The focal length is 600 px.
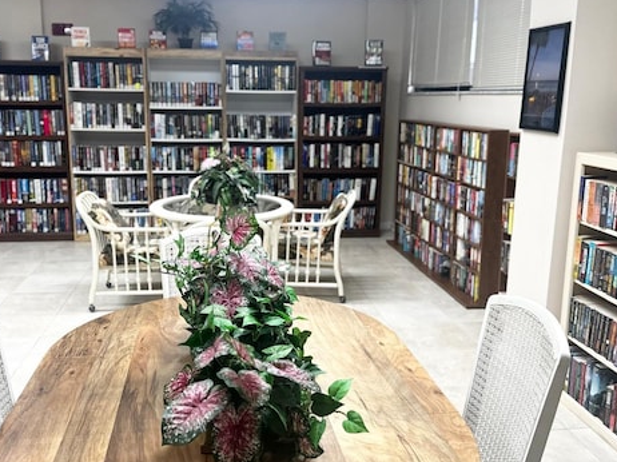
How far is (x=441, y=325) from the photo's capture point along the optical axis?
4.15m

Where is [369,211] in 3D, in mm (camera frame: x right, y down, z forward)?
(675, -219, 6769)

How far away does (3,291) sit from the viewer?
4610 millimetres

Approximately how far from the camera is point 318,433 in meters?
1.18

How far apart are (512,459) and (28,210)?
5959 millimetres

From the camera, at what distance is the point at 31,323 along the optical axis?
3966mm

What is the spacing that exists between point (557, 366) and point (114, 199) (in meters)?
5.60

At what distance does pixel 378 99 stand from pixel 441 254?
2110 millimetres

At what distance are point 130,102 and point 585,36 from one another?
16.0 ft

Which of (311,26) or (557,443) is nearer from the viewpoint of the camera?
(557,443)

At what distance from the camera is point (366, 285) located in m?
4.98

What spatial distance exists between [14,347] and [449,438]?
3.05 metres

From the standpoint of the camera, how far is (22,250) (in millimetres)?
5895

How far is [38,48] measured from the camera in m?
5.98

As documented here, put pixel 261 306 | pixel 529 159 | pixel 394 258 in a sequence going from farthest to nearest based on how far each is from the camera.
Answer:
pixel 394 258 → pixel 529 159 → pixel 261 306

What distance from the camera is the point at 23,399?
146cm

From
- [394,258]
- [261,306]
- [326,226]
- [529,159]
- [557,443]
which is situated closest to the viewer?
[261,306]

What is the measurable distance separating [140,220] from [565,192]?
4132 millimetres

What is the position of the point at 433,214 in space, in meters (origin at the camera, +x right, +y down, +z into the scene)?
(1.08, -0.15, 5.30)

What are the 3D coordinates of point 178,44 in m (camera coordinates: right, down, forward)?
(-1.38, -1.98, 6.30)

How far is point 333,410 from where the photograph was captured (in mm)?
1205

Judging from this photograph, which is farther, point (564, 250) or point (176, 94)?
point (176, 94)

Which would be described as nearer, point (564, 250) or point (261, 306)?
point (261, 306)
